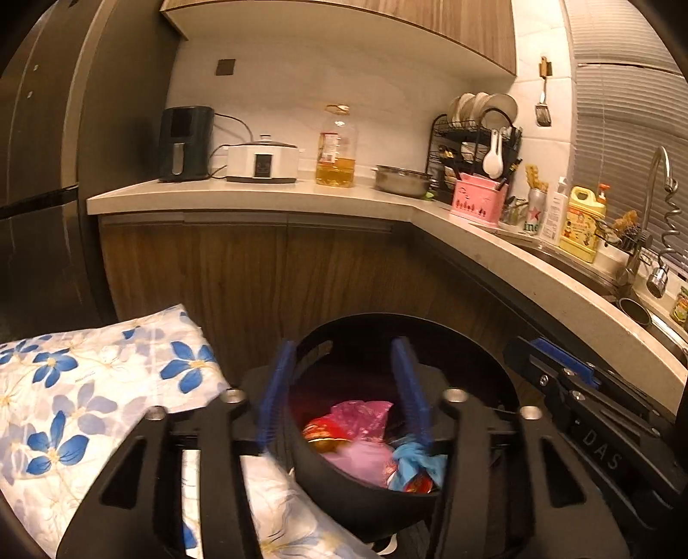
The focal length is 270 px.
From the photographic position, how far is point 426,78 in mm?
1029

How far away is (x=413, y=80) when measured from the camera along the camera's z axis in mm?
1027

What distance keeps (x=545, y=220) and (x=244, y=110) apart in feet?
4.24

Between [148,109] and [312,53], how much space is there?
0.77 metres

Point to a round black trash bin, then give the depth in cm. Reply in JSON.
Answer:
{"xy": [495, 374], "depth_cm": 24.3}

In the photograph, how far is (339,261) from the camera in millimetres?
763

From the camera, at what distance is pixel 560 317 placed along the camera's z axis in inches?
10.48

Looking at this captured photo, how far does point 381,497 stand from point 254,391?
11.5 cm

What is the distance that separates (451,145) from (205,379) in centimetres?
140.1

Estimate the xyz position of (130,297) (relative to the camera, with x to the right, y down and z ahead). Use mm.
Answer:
(-680, 54, 655)

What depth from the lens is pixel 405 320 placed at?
31.6cm

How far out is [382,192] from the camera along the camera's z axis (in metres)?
1.00

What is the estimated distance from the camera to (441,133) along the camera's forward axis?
3.660 feet

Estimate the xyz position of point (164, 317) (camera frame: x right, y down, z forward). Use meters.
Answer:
(-0.304, 0.062, 0.379)

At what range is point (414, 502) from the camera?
0.388ft

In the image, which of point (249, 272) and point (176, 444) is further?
point (249, 272)

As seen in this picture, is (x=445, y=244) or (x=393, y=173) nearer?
(x=445, y=244)

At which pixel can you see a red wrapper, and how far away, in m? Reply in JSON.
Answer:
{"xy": [320, 432], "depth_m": 0.266}

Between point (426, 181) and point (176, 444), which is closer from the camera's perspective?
point (176, 444)
